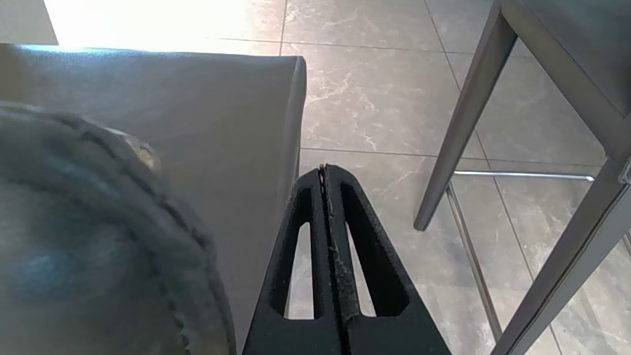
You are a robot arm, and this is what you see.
From where this photo was taken, how far away is the spot at pixel (537,149)? A rough figure will do. Say it as you would aloud.

one hundred thirty-seven centimetres

The spot at pixel (250,34) further away than the spot at pixel (608,235)? Yes or no?

yes

Tell me the distance from the camera to the spot at pixel (480,213). A rough figure will do. Say it as you would aloud.

one hundred fifteen centimetres

Which is at a greater distance from the camera, the spot at pixel (629,175) or the spot at pixel (443,104)?

the spot at pixel (443,104)

Find the distance between the spot at pixel (349,12) and the camera. A rough figure will do. Say it as you would aloud.

one hundred ninety-three centimetres

What is the true 3D distance from the spot at pixel (250,34) to the spot at pixel (608,235)? A rough figure will do. Say it as you would aloud.

one hundred forty-eight centimetres

I need the actual distance from the spot at pixel (629,175) to the spot at pixel (537,149), not the on-screen one. A rough figure will do. Say it as you would aloud.

ninety-nine centimetres

How far is the spot at pixel (480,213) away from the spot at pixel (349,12)? A rough figure will do. Say it as you would aloud.

one hundred thirteen centimetres

